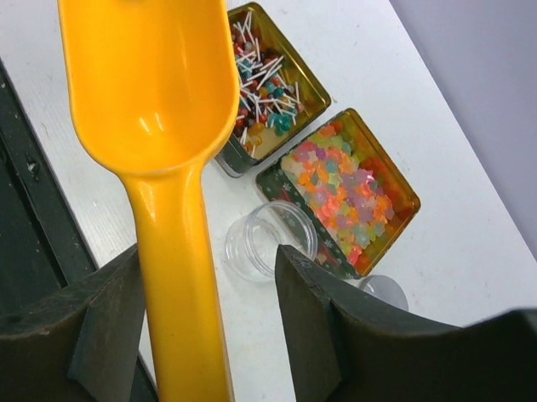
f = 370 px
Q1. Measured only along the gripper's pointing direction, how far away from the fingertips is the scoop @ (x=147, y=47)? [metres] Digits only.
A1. 0.049

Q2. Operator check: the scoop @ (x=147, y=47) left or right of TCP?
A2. left

